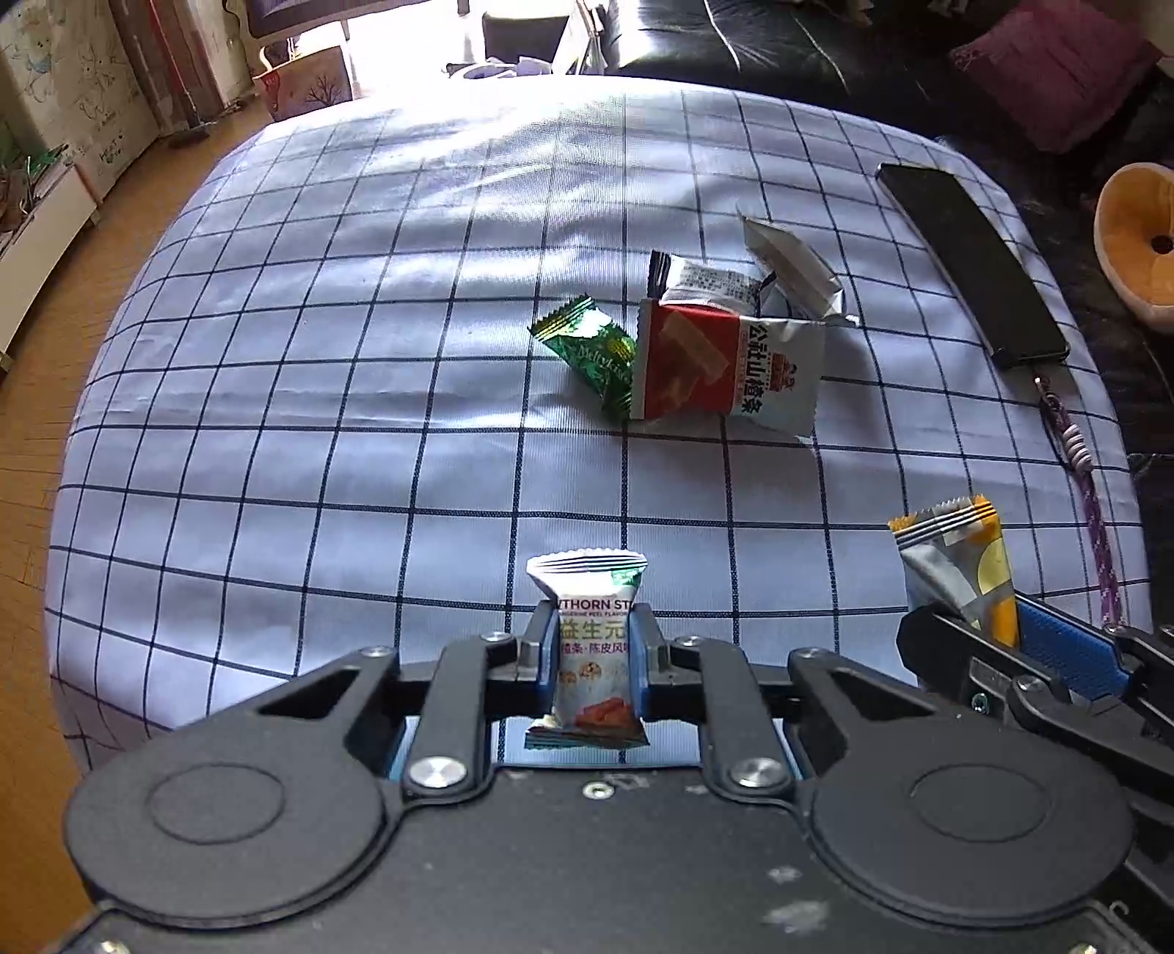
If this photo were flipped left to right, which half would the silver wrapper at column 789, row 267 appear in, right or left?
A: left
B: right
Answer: A
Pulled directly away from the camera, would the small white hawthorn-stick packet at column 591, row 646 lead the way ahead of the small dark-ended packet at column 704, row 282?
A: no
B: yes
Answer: A
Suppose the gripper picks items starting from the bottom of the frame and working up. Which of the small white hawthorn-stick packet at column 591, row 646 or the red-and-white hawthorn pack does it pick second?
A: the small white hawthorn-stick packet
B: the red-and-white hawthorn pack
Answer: B
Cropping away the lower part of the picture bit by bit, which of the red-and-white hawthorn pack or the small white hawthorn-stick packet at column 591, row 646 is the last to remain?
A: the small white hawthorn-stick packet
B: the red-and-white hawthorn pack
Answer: B
